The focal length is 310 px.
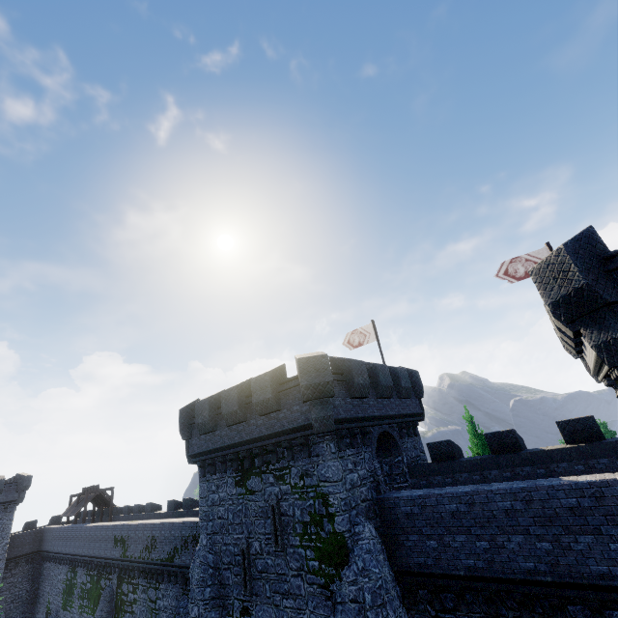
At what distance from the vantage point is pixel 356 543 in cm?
1162

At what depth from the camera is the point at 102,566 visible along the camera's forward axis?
29578 mm

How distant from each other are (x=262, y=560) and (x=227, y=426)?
19.6 ft

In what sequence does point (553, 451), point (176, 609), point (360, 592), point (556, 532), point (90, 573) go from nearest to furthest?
point (556, 532), point (360, 592), point (553, 451), point (176, 609), point (90, 573)

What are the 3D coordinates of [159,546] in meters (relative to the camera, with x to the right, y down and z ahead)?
(-11.32, 17.98, 23.44)

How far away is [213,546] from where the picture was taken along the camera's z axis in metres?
15.8

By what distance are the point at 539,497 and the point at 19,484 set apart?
2244 inches

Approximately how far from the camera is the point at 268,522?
1382 cm

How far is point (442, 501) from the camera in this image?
12.0 m

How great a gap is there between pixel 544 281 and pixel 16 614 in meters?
64.9

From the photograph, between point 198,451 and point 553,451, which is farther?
point 198,451

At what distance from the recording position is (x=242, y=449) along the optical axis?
605 inches

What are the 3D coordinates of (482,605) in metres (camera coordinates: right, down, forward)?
(6.14, 10.52, 10.95)

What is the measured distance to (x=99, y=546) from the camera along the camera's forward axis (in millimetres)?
29984

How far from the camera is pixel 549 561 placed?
9734 mm

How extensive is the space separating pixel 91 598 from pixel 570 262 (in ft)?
151

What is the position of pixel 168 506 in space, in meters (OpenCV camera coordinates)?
(-14.25, 20.03, 31.34)

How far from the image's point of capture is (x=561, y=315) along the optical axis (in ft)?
28.2

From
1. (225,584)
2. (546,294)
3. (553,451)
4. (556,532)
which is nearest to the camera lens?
(546,294)

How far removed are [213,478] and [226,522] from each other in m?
2.29

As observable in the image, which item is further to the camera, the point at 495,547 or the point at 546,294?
the point at 495,547

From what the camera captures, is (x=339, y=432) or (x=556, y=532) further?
(x=339, y=432)

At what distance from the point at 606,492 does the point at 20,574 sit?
204ft
